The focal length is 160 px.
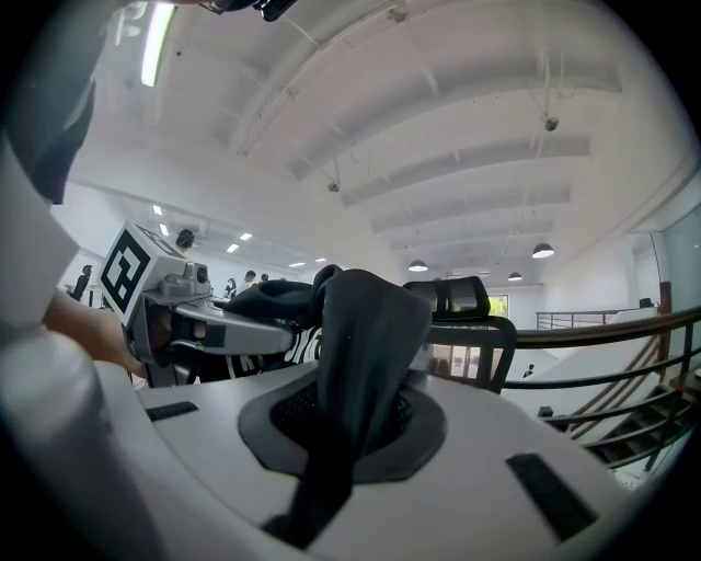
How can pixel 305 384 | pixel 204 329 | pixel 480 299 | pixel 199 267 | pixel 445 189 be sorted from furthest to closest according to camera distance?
pixel 445 189, pixel 480 299, pixel 199 267, pixel 204 329, pixel 305 384

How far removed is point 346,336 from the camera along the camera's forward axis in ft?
0.265

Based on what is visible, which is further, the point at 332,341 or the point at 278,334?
the point at 278,334

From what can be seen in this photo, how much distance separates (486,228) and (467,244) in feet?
2.615

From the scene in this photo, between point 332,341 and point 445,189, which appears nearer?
point 332,341

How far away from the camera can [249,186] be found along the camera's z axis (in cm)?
255.0

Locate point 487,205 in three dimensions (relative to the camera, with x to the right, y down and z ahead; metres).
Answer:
(3.230, -1.712, 3.072)

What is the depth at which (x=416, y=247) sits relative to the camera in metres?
5.003

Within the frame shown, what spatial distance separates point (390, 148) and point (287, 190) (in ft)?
7.024

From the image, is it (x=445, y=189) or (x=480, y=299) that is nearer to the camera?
(x=480, y=299)

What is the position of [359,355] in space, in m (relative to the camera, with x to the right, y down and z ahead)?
(0.004, 0.039, 0.078)

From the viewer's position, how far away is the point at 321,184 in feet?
10.592

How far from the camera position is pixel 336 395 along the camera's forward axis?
77 millimetres

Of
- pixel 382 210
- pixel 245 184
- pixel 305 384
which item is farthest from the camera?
pixel 382 210

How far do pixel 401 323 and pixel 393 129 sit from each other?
3.101 metres

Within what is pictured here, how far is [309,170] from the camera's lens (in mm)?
2871

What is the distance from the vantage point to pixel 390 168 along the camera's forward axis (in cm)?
287.2

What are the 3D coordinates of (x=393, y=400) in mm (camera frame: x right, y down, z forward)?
(22, 65, 74)

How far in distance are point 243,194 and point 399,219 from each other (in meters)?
3.706

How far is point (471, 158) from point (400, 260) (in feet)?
12.594

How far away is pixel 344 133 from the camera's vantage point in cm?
213.3

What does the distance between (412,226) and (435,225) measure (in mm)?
637

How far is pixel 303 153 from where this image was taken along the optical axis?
8.255ft
